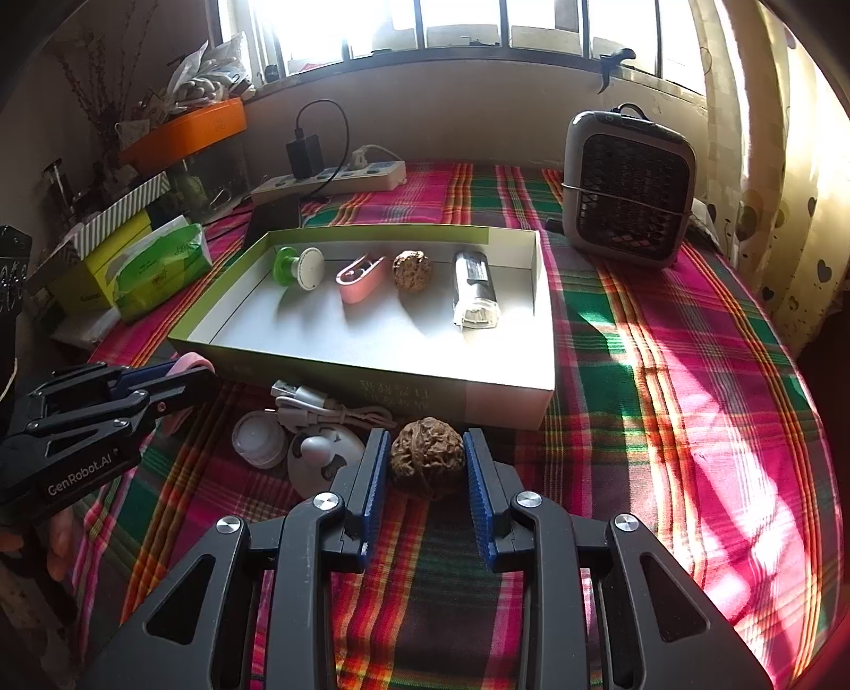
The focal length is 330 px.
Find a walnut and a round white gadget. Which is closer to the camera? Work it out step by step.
Walnut: at (426, 456), depth ≈ 10.7 cm
Round white gadget: at (320, 449), depth ≈ 13.5 cm
Compare the depths: 10.7 < 13.5
Closer to the camera: walnut
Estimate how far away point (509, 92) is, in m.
0.395
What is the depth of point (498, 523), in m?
0.072
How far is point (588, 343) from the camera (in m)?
0.193
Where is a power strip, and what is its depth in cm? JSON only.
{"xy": [382, 175], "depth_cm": 39.3}
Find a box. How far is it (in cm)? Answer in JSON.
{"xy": [393, 351], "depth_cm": 20.0}
